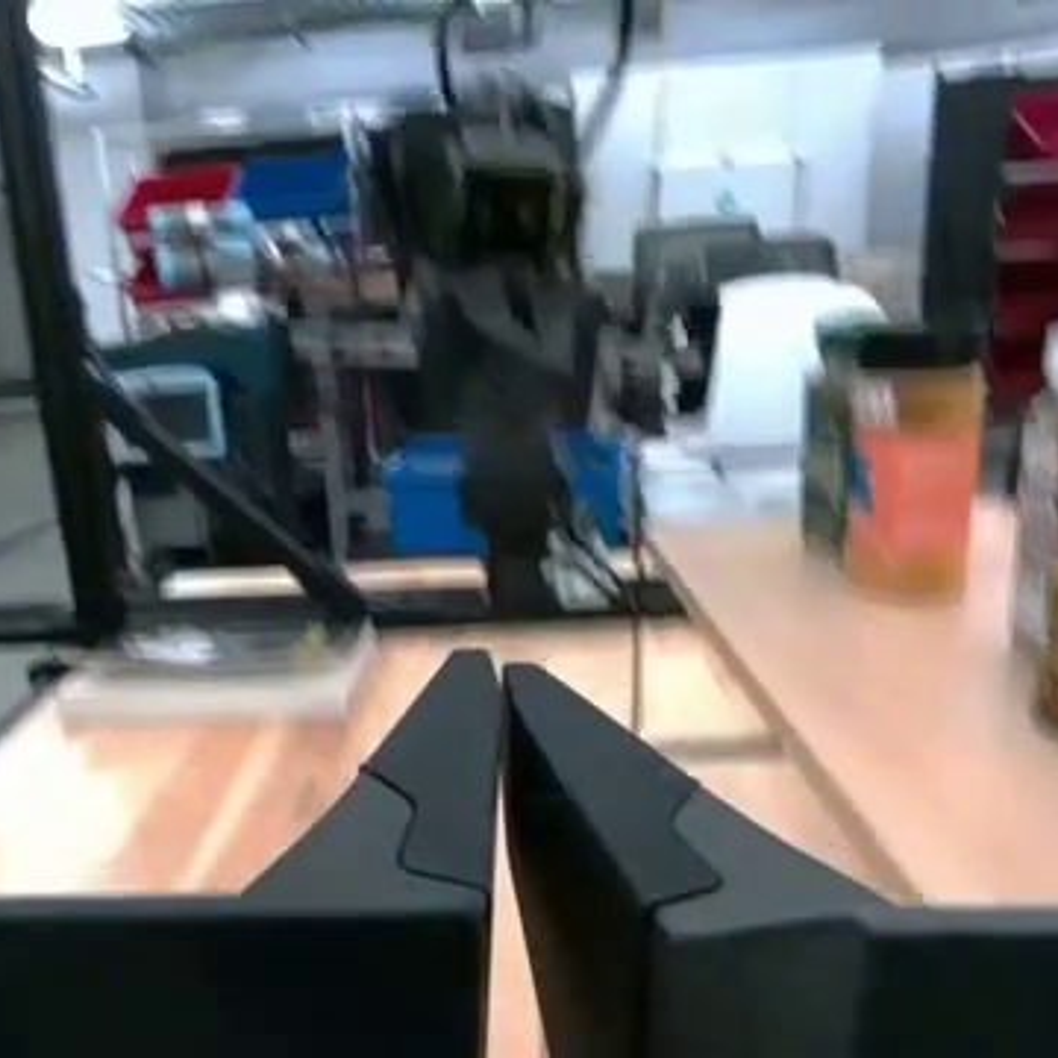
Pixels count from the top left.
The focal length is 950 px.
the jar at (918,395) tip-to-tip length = 0.11 m
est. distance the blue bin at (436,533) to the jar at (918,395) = 1.96 m
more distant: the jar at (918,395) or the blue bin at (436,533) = The blue bin
